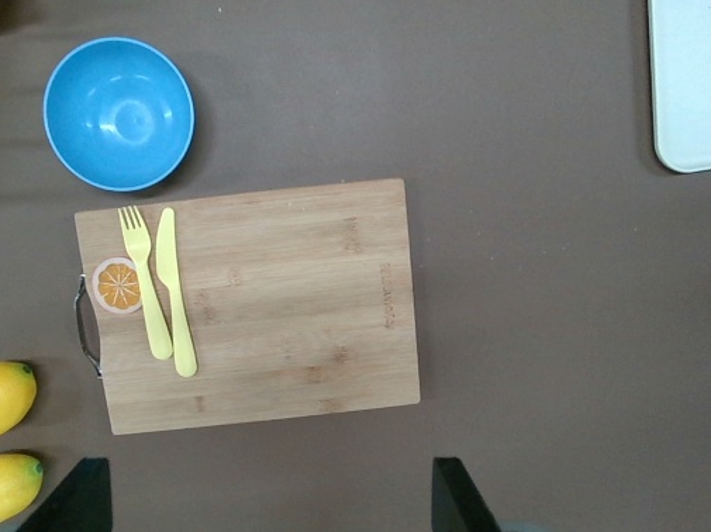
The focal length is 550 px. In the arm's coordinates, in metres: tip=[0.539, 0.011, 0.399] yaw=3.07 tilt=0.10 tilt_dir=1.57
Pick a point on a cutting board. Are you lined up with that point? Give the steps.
Cutting board: at (297, 275)
Where the gripper would land: (294, 253)
Error right in the image ~ 0.004 m
Error up in the image ~ -0.023 m
Image right, in the arm's axes = (cos(yaw), sin(yaw)) = (cos(3.07), sin(3.07)) = (-0.997, 0.072)
Image up, in the arm's axes = (-sin(yaw), cos(yaw)) = (-0.072, -0.997)
Move = error right * image right + error up * image up = 0.004 * (-0.997, 0.072) + (-0.023) * (-0.072, -0.997) = (-0.002, 0.023) m
Target = tip + move = (0.539, 0.011) + (-0.002, 0.023) = (0.537, 0.034) m
Distance to move = sqrt((-0.002)**2 + 0.023**2) = 0.023 m
Lined up (within 0.02 m)? 0.023 >= 0.02, so no
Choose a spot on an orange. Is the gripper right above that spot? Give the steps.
Orange: at (116, 285)
Where the gripper would land: (294, 253)
Error right in the image ~ -0.179 m
Error up in the image ~ -0.027 m
Image right, in the arm's axes = (cos(yaw), sin(yaw)) = (cos(3.07), sin(3.07)) = (-0.997, 0.072)
Image up, in the arm's axes = (-sin(yaw), cos(yaw)) = (-0.072, -0.997)
Move = error right * image right + error up * image up = -0.179 * (-0.997, 0.072) + (-0.027) * (-0.072, -0.997) = (0.180, 0.014) m
Target = tip + move = (0.539, 0.011) + (0.180, 0.014) = (0.719, 0.025) m
Distance to move = sqrt(0.180**2 + 0.014**2) = 0.181 m
Lined up (within 0.02 m)? 0.181 >= 0.02, so no
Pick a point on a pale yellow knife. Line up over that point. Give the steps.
Pale yellow knife: at (166, 242)
Where the gripper would land: (294, 253)
Error right in the image ~ -0.126 m
Error up in the image ~ 0.014 m
Image right, in the arm's axes = (cos(yaw), sin(yaw)) = (cos(3.07), sin(3.07)) = (-0.997, 0.072)
Image up, in the arm's axes = (-sin(yaw), cos(yaw)) = (-0.072, -0.997)
Move = error right * image right + error up * image up = -0.126 * (-0.997, 0.072) + 0.014 * (-0.072, -0.997) = (0.125, -0.023) m
Target = tip + move = (0.539, 0.011) + (0.125, -0.023) = (0.664, -0.012) m
Distance to move = sqrt(0.125**2 + (-0.023)**2) = 0.127 m
Lined up already (within 0.02 m)? 0.127 >= 0.02, so no
